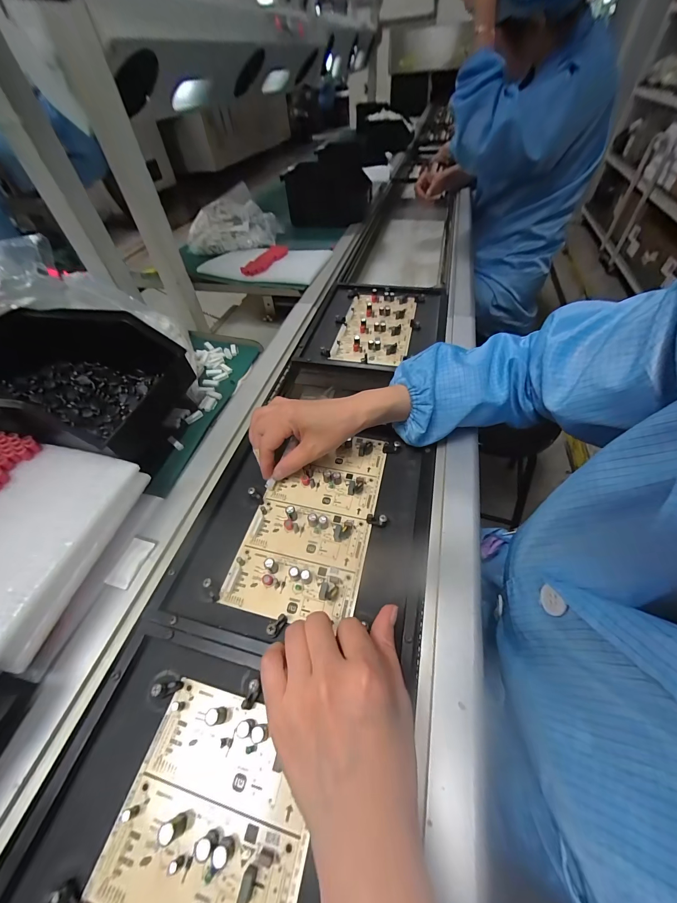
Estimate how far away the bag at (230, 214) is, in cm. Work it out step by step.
Opposite edges: (190, 251), (258, 205)
True span ≈ 21.9 cm
Span in the image = sqrt((258 - 190)^2 + (251 - 205)^2) = 82 px
Focal length ≈ 320 px
Distance = focal length * true span / span in the image = 320 * 21.9 / 82 = 85.5 cm
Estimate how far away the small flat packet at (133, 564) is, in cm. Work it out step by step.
Opposite edges: (145, 539), (113, 588)
True span ≈ 5.6 cm
Span in the image = sqrt((145 - 113)^2 + (588 - 539)^2) = 59 px
Distance = focal length * true span / span in the image = 320 * 5.6 / 59 = 30.4 cm
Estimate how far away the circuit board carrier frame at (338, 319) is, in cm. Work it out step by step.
Opposite edges: (309, 327), (444, 331)
True span ≈ 24.9 cm
Span in the image = sqrt((444 - 309)^2 + (331 - 327)^2) = 135 px
Distance = focal length * true span / span in the image = 320 * 24.9 / 135 = 59.0 cm
